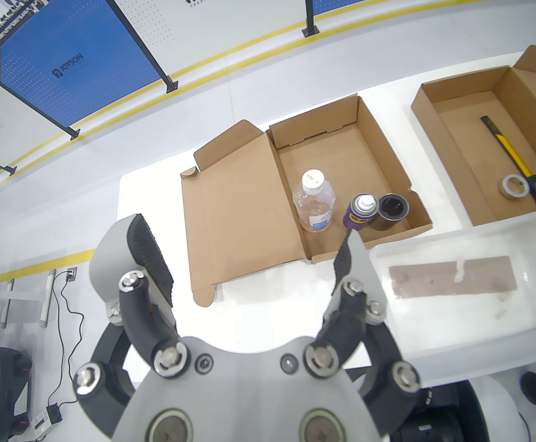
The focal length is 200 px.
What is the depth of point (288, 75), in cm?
167.6
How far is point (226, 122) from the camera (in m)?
1.70
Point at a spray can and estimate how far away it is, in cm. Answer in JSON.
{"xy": [363, 206], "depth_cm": 31.9}
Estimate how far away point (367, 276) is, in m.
0.09
